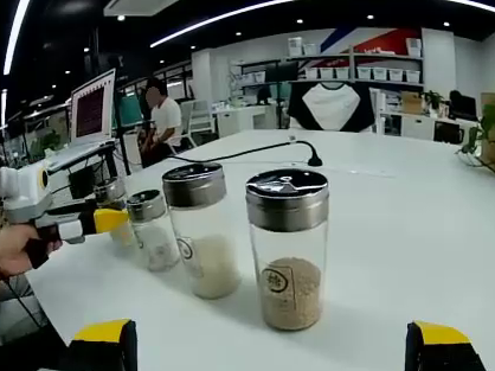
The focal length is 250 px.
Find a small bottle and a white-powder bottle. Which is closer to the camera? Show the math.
Small bottle: at (148, 231), depth ≈ 24.8 cm
White-powder bottle: at (200, 231), depth ≈ 19.9 cm
Compare the depths: 19.9 < 24.8
Closer: white-powder bottle
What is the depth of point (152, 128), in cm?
221.2
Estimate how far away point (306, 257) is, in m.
0.162
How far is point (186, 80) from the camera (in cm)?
551.3
